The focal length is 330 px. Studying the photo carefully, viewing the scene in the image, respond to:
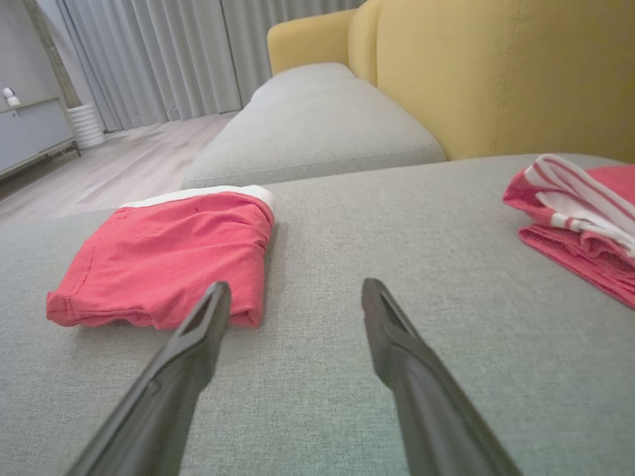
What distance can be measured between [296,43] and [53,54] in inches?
87.80

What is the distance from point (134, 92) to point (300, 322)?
426.0cm

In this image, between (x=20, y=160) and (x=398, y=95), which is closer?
(x=398, y=95)

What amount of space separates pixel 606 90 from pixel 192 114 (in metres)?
3.880

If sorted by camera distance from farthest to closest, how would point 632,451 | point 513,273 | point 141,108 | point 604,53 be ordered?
point 141,108, point 604,53, point 513,273, point 632,451

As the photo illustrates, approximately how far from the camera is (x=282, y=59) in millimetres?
2768

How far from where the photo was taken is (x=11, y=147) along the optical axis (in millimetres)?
2096

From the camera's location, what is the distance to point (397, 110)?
2.859 ft

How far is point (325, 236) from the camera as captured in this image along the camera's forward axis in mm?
294

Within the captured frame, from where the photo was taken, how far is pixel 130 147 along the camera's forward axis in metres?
2.796

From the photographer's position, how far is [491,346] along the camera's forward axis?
0.186 meters

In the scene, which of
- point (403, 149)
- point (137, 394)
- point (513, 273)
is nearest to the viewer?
point (137, 394)

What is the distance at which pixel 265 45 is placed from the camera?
11.315 ft

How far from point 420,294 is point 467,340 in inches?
1.67

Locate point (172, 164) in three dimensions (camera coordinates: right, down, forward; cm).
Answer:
(-94.4, -47.5, 209.1)

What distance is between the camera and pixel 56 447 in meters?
0.157

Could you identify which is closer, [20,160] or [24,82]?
[20,160]

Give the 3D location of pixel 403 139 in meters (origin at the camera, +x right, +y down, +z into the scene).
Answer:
(0.169, -0.194, 0.681)

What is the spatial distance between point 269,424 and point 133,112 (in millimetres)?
4339

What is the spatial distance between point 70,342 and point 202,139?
106.49 inches

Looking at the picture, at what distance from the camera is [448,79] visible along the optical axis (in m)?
0.687

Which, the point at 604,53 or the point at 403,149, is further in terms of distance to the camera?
the point at 403,149

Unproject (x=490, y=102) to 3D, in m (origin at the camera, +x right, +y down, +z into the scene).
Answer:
(0.281, -0.220, 0.567)
